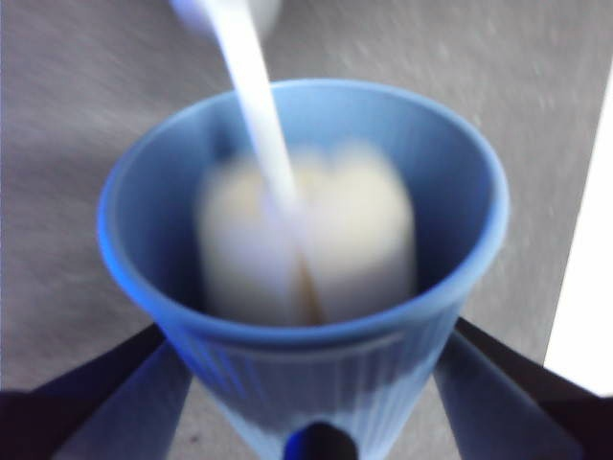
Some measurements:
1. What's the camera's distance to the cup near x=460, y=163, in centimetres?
9 cm or so.
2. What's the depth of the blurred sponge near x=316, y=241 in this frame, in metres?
0.11 m from the camera.
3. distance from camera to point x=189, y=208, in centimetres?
11 cm.
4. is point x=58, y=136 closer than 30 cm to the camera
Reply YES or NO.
YES
